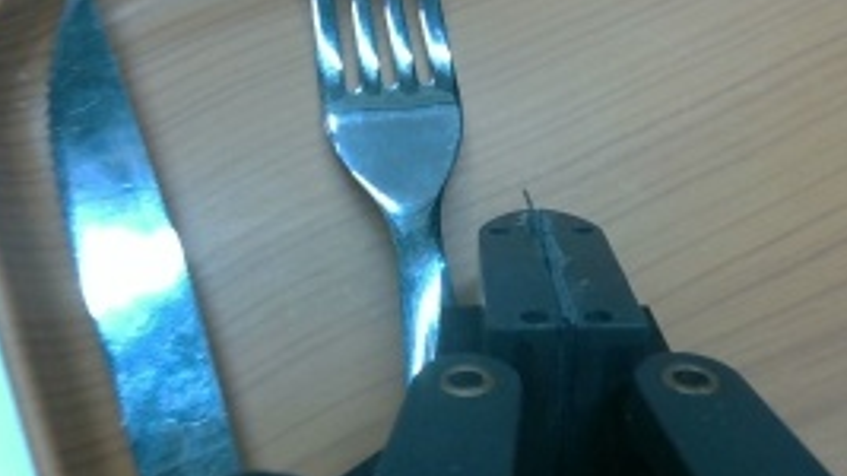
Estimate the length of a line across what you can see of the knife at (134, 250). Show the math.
Actual span: about 1.5 cm
Edge pixels: (77, 267), (177, 238)
Span in the image = sqrt((177 - 77)^2 + (267 - 238)^2) = 104 px
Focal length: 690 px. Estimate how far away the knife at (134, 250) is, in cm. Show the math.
Distance = focal length * actual span / span in the image = 690 * 1.5 / 104 = 10.0 cm
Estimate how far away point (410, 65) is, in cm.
12.5
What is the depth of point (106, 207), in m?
0.107
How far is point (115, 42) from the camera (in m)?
0.118
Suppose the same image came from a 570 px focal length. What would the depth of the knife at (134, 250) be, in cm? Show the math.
Distance = focal length * actual span / span in the image = 570 * 1.5 / 104 = 8.2 cm
